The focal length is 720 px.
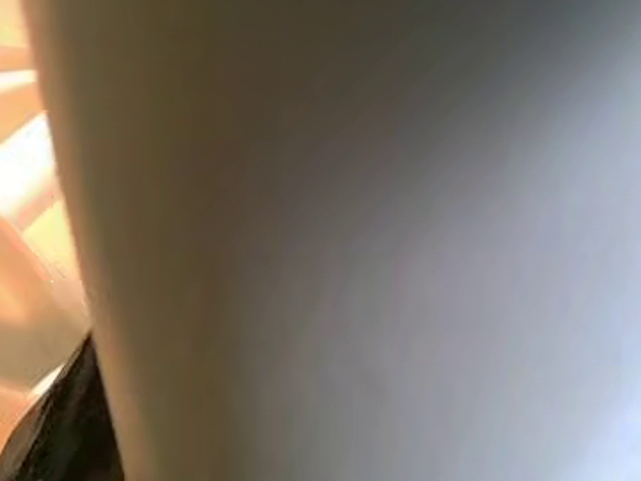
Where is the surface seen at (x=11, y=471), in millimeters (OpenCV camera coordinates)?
(-29, 21, 65)

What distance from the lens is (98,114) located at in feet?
0.148

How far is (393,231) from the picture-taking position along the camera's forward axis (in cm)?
4.4

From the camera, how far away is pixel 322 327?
48 mm

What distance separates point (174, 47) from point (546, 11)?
21 millimetres

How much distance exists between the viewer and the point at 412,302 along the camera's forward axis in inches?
1.83

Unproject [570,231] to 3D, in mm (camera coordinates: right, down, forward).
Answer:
(15, -1, 45)

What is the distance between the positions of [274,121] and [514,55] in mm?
14

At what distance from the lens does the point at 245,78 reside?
0.041 meters

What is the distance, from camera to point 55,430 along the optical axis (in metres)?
0.066

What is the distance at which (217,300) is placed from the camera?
0.157 feet

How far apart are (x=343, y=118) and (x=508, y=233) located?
1.3cm

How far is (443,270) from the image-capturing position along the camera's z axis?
4.5 centimetres

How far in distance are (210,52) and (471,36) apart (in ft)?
0.048

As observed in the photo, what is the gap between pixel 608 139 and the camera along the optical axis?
0.139 ft

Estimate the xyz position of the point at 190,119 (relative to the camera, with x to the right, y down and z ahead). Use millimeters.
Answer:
(-8, -7, 43)
